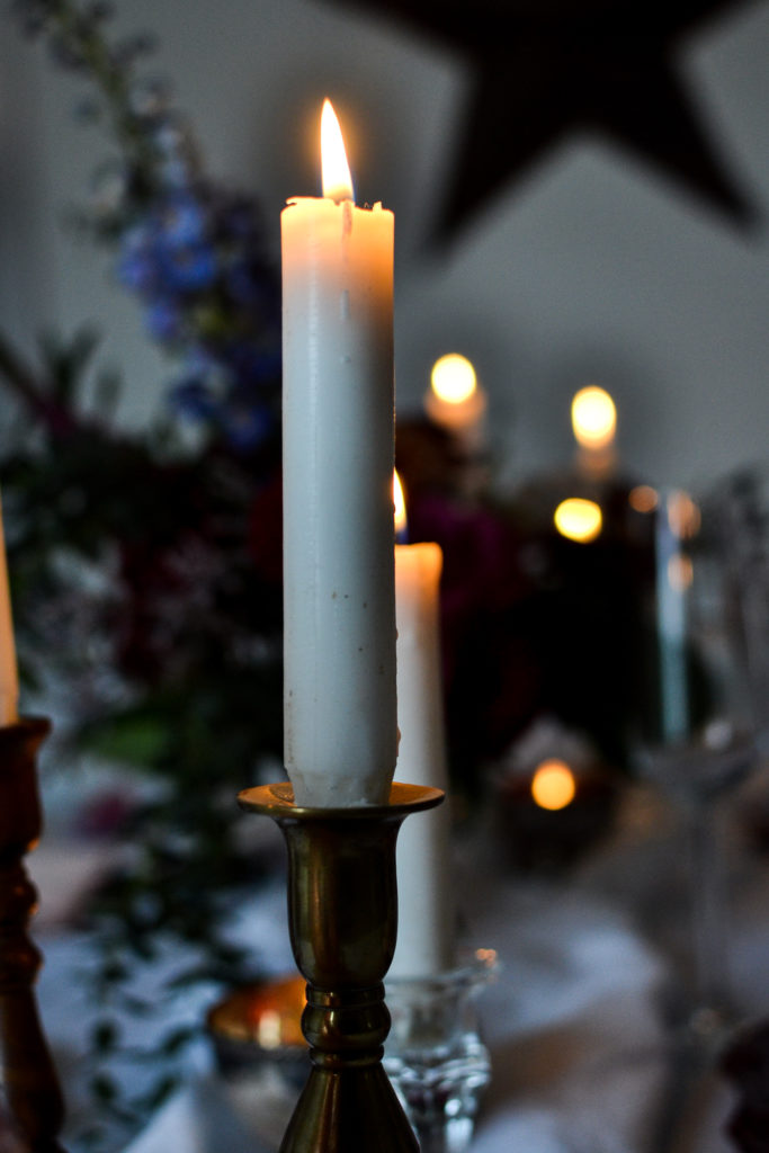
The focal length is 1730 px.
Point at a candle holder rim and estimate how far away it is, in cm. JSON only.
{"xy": [288, 809], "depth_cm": 33.9}
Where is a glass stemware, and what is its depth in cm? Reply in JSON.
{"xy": [700, 731], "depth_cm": 65.5}
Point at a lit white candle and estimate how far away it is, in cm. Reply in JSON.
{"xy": [339, 498], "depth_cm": 34.0}
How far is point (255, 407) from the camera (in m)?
0.737
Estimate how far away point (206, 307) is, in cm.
74.8
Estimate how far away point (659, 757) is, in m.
0.666
